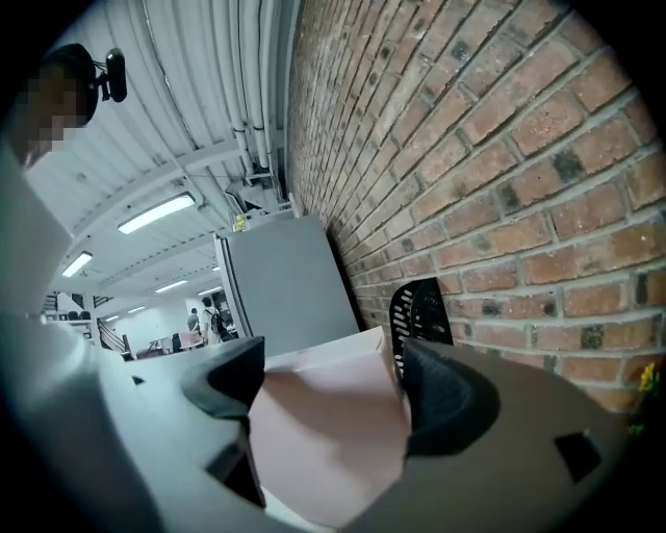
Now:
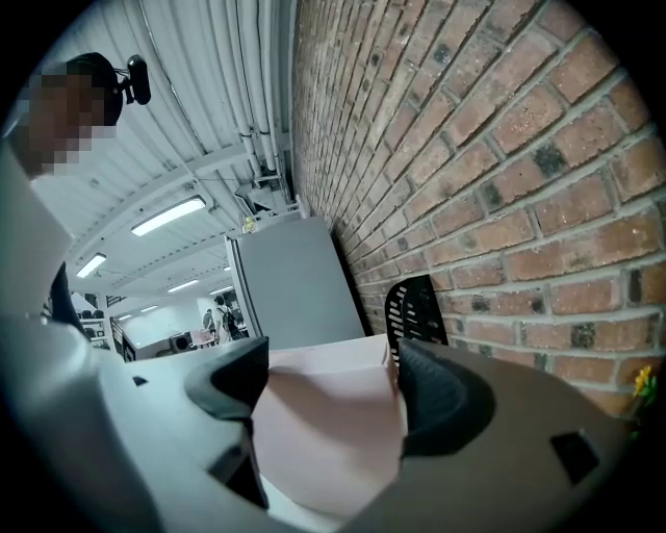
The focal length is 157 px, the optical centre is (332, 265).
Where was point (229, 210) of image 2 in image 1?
[219, 208]
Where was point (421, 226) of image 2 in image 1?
[430, 226]
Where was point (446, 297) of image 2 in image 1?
[455, 300]
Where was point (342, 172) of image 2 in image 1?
[341, 169]
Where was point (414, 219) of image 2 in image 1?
[422, 219]
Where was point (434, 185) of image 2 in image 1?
[447, 184]
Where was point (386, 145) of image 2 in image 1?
[393, 140]
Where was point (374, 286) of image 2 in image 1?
[372, 289]
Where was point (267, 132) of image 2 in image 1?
[262, 128]
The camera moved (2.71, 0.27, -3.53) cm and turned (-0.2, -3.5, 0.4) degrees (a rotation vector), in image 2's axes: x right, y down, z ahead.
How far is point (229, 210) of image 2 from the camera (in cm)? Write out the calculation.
Same point in image 1: (219, 208)
Lens distortion: too large to triangulate
Depth by eye ~ 237.6 cm
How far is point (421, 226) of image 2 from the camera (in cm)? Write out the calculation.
Same point in image 1: (430, 226)
Lens distortion: too large to triangulate
Depth by eye ~ 32.8 cm
